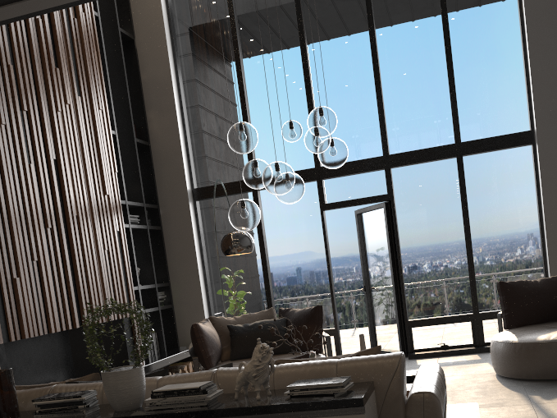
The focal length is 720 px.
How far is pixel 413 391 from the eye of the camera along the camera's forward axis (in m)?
3.46

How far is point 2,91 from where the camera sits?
6326 millimetres

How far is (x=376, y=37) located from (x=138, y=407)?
22.4 feet

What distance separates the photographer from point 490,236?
8.84 m

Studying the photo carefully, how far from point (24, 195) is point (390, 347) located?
514 cm

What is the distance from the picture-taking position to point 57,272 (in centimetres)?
663

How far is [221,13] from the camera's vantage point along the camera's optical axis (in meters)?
9.82

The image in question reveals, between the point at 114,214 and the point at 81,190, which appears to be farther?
the point at 114,214

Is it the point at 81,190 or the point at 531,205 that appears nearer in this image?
the point at 81,190

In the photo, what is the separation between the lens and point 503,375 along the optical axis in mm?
6710

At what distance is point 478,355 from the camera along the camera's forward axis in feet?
27.3

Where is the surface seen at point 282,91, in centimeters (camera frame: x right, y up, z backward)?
(5, 146, -957)

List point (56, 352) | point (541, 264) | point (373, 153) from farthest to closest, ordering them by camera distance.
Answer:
1. point (373, 153)
2. point (541, 264)
3. point (56, 352)

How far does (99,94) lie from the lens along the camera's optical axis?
8102 millimetres

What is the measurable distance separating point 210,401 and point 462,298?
6121 mm

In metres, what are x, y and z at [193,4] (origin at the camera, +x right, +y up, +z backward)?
(-1.11, 2.60, -9.92)

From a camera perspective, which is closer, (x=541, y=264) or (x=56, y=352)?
(x=56, y=352)

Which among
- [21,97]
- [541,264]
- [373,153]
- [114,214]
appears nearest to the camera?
[21,97]

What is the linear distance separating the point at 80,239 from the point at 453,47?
498 cm

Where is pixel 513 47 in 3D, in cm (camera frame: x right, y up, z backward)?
(274, 184, -892)

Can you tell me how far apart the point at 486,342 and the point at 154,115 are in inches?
202

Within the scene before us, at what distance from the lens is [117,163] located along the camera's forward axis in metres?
8.71

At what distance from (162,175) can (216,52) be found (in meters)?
1.72
